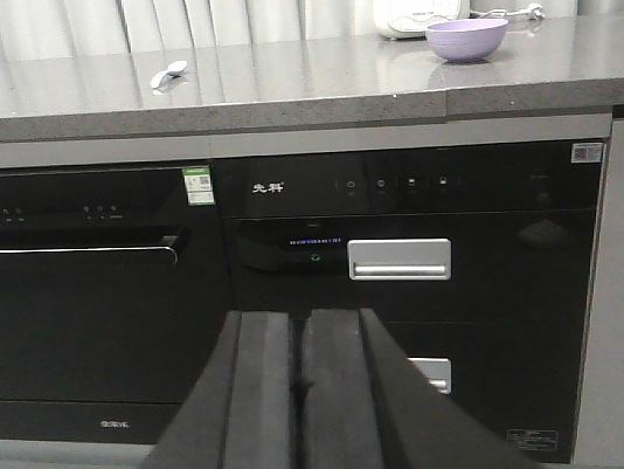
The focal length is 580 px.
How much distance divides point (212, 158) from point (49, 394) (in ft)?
2.127

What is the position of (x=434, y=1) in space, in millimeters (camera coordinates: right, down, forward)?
(250, -477, 1171)

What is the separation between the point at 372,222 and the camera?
0.938m

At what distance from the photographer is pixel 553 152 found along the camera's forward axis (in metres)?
0.850

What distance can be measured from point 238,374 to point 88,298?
3.501 ft

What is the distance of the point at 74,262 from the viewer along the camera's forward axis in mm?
1004

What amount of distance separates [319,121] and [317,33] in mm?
639

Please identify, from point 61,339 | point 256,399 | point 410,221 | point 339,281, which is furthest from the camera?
point 61,339

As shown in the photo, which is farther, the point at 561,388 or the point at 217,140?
the point at 561,388

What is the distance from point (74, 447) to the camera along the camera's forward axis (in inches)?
49.69

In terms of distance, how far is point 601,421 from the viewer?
1.055 metres

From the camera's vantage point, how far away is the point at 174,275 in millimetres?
1029

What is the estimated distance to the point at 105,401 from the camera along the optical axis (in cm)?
118.8

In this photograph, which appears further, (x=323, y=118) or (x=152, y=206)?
(x=152, y=206)

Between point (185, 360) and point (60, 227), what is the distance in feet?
1.109

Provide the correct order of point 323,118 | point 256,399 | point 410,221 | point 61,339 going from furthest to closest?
1. point 61,339
2. point 410,221
3. point 323,118
4. point 256,399

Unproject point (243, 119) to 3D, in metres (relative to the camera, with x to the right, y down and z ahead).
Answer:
(-0.104, -0.175, 0.874)

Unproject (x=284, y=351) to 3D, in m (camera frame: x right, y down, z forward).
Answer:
(-0.004, 0.019, 0.096)

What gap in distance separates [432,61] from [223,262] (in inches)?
19.85

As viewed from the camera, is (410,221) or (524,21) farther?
(524,21)

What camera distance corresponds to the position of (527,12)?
1304mm

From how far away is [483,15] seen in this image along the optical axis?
4.367 ft

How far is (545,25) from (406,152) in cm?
59.4
